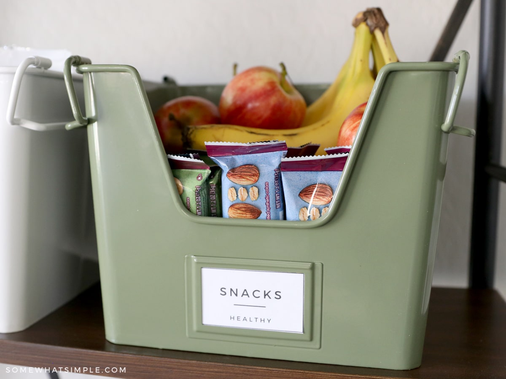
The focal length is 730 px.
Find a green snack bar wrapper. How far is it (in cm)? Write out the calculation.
Position in the image: (213, 186)
Endpoints: (204, 151), (218, 217)
Span in the image = sqrt((218 - 204)^2 + (217 - 151)^2) = 67 px
Real span ≈ 5.1 cm
Depth = focal length * real span / span in the image = 730 * 5.1 / 67 = 55.6 cm
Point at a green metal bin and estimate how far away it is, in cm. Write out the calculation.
Position in the image: (293, 260)
Endpoints: (98, 238), (435, 226)
Span in the image = sqrt((435 - 98)^2 + (238 - 226)^2) = 337 px
Real span ≈ 25.1 cm
Depth = focal length * real span / span in the image = 730 * 25.1 / 337 = 54.4 cm
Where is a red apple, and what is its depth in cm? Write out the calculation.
Position in the image: (262, 99)
Endpoints: (221, 96), (305, 103)
Span in the image = sqrt((305 - 221)^2 + (103 - 96)^2) = 84 px
Real span ≈ 7.6 cm
Depth = focal length * real span / span in the image = 730 * 7.6 / 84 = 66.0 cm
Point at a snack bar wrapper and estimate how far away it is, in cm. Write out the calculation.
Position in the image: (250, 178)
Endpoints: (237, 143), (265, 219)
Span in the image = sqrt((265 - 237)^2 + (219 - 143)^2) = 81 px
Real span ≈ 6.0 cm
Depth = focal length * real span / span in the image = 730 * 6.0 / 81 = 54.1 cm
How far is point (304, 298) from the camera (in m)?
0.540
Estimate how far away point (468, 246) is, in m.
0.780
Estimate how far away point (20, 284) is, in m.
0.594
